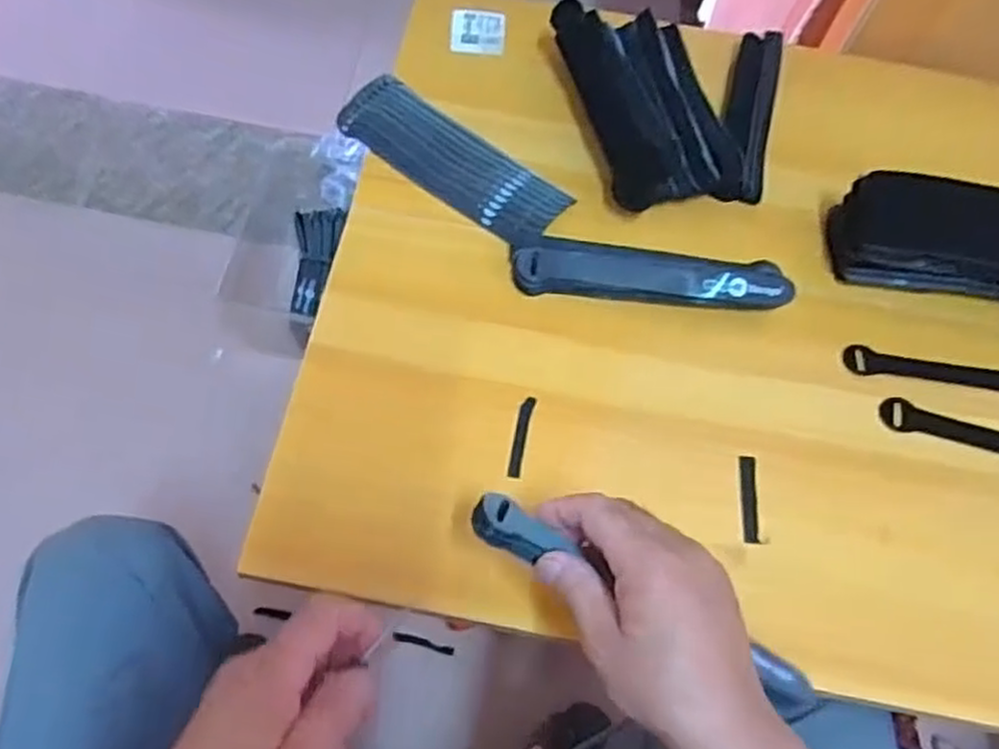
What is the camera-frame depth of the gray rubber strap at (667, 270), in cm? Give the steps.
Opposite edges: (511, 263), (794, 284)
True span across the line of sight ≈ 21.0 cm
Span in pixels = √((794 − 511)² + (284 − 263)²) = 284 px
Focal length ≈ 760 px
Depth = focal length × true span / span in pixels = 760 × 21.0 / 284 = 56.2 cm
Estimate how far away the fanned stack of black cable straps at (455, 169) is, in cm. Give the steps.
Opposite edges: (353, 95), (548, 227)
True span across the line of sight ≈ 19.0 cm
Span in pixels = √((548 − 353)² + (227 − 95)²) = 235 px
Depth = focal length × true span / span in pixels = 760 × 19.0 / 235 = 61.4 cm
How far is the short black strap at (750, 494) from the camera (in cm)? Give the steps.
Opposite edges: (746, 456), (751, 544)
True span across the line of sight ≈ 5.9 cm
Span in pixels = √((751 − 746)² + (544 − 456)²) = 88 px
Depth = focal length × true span / span in pixels = 760 × 5.9 / 88 = 51.0 cm
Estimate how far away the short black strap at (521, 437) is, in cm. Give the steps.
Opposite edges: (529, 396), (511, 478)
True span across the line of sight ≈ 5.7 cm
Span in pixels = √((529 − 511)² + (478 − 396)²) = 84 px
Depth = focal length × true span / span in pixels = 760 × 5.7 / 84 = 51.6 cm
